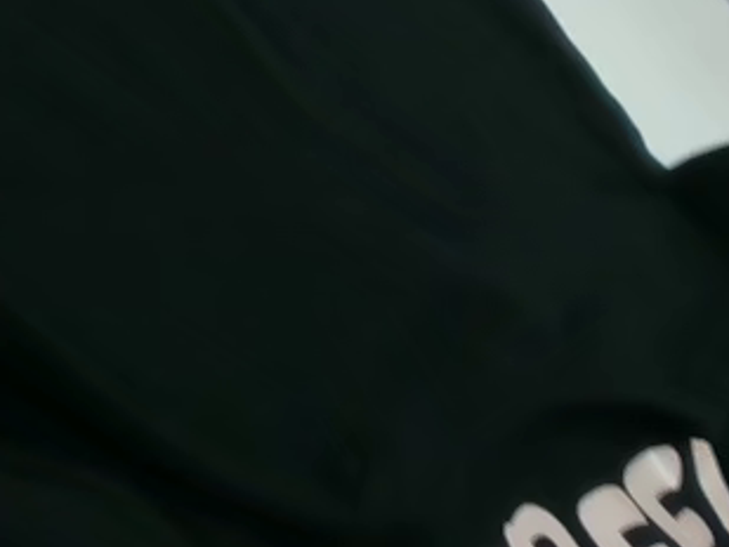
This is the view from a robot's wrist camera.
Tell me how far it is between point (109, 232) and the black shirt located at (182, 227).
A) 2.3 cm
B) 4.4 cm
A
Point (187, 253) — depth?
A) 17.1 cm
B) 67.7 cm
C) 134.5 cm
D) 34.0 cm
D
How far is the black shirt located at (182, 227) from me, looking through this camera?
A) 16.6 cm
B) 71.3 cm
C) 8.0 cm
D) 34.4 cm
D
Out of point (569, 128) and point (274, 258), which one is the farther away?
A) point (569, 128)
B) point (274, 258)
A
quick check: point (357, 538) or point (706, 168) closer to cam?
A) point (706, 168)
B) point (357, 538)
B
